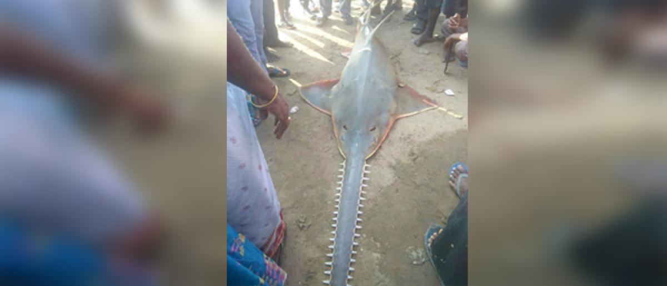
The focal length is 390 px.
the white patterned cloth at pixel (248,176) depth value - 1.624 m
